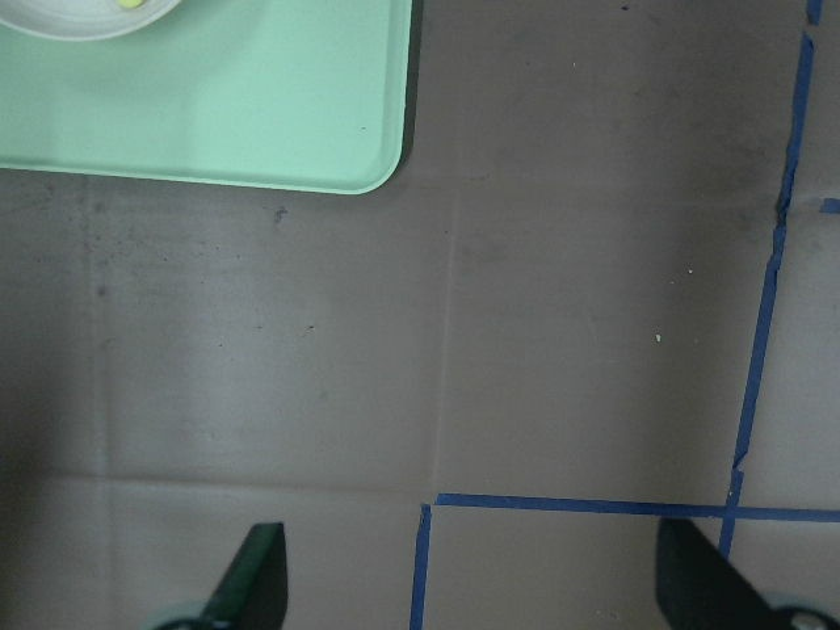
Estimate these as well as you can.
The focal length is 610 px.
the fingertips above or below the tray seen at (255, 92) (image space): below
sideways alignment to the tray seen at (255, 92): 12.5 cm left
